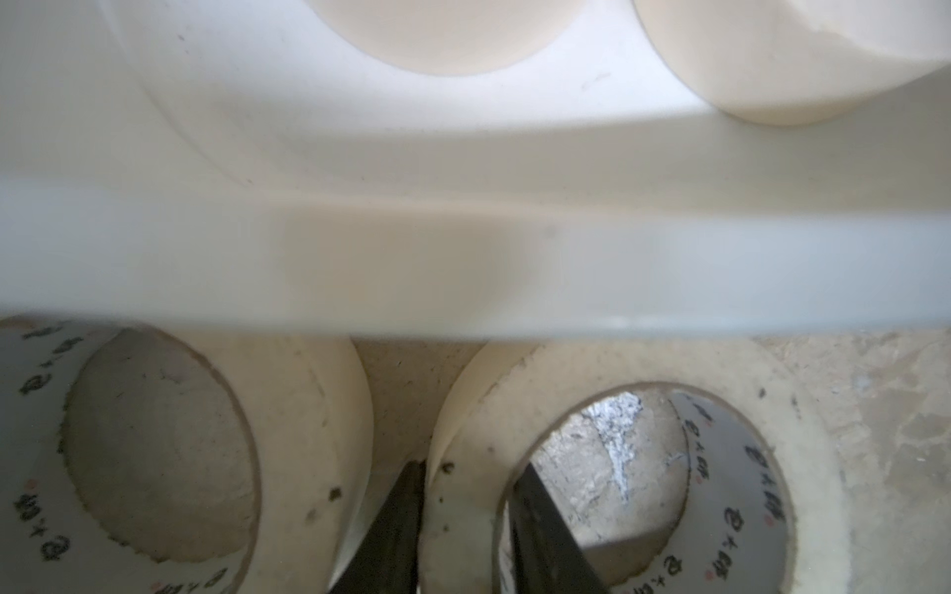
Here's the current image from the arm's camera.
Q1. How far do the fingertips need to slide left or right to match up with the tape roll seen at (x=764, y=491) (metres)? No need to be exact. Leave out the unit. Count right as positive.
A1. 0.08

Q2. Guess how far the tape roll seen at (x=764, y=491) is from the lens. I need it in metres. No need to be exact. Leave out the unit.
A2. 0.09

